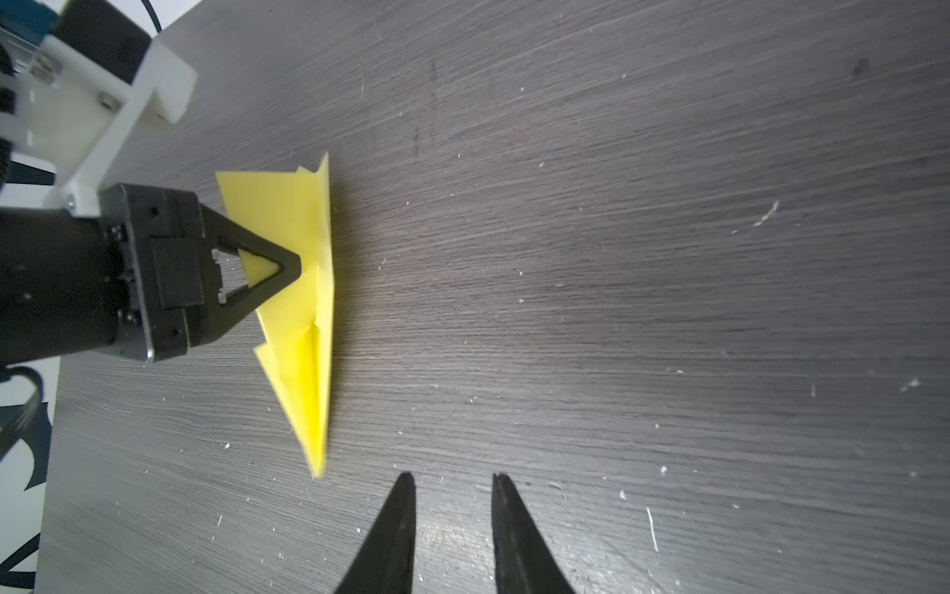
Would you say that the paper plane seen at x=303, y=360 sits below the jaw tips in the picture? No.
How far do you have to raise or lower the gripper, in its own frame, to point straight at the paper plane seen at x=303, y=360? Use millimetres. It's 57 millimetres down.
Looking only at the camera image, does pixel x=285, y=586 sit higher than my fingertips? No.
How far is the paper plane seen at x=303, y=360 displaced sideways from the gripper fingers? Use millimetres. 106 millimetres left.
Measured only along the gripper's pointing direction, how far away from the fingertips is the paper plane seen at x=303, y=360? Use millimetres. 134 millimetres or so.
